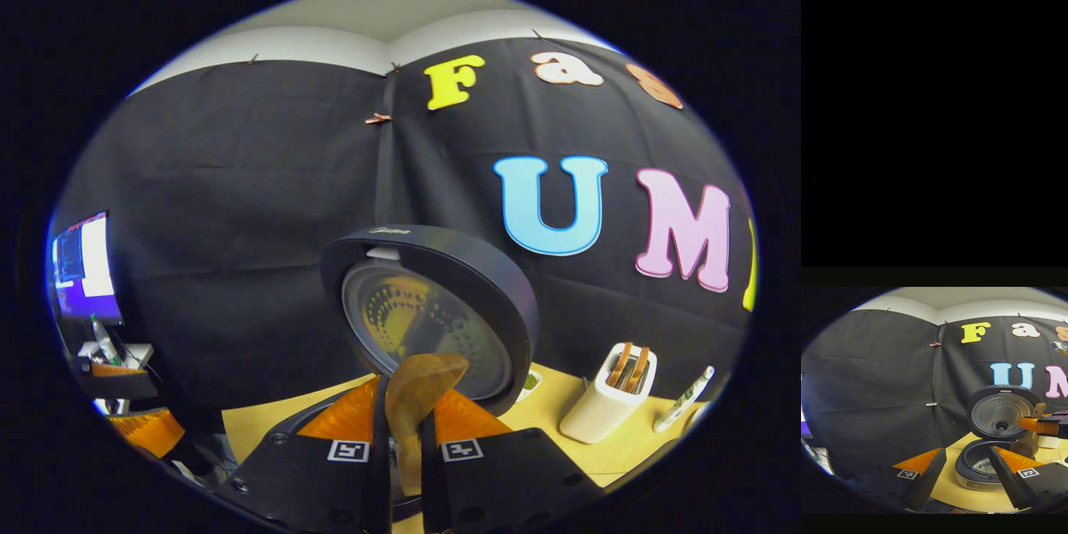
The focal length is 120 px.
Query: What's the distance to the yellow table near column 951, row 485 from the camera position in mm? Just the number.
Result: 311
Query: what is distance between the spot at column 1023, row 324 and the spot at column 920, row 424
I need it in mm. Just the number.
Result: 1352
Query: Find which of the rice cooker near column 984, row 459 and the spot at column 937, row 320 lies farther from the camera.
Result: spot at column 937, row 320
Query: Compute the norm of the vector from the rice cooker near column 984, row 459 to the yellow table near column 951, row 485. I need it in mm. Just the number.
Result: 179
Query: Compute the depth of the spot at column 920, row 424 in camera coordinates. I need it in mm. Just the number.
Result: 1094
